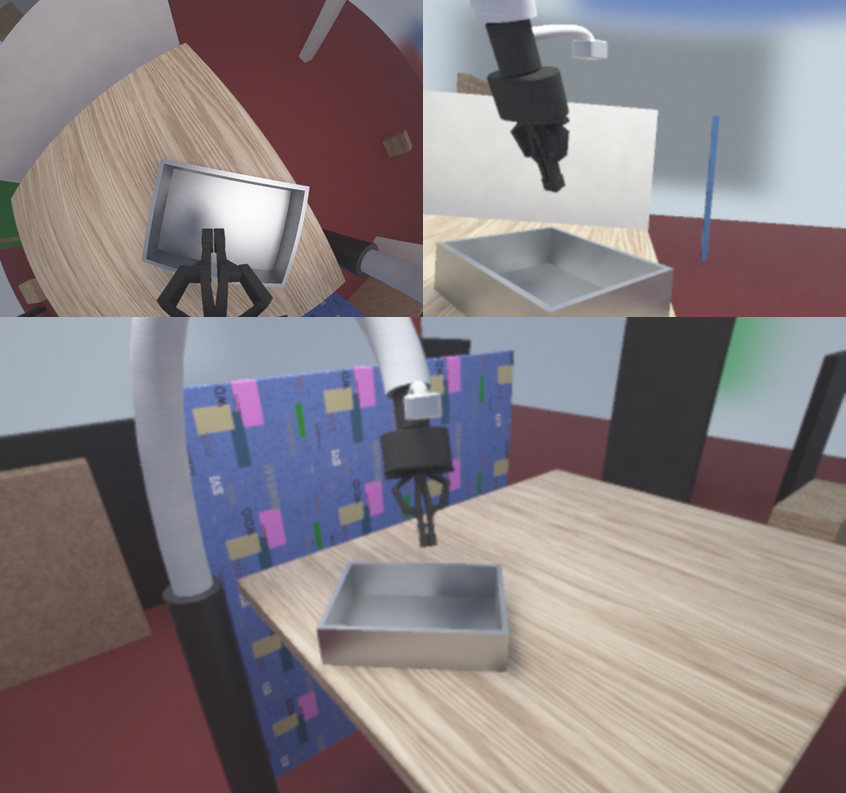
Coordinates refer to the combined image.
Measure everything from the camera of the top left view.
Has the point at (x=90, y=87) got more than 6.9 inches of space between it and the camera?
Yes.
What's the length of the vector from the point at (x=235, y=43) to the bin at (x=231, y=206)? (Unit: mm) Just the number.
1484
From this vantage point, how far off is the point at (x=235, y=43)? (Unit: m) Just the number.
1.257
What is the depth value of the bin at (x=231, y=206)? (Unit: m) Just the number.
0.292
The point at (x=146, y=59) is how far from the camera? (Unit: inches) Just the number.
17.6
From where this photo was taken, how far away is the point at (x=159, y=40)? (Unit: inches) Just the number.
16.1
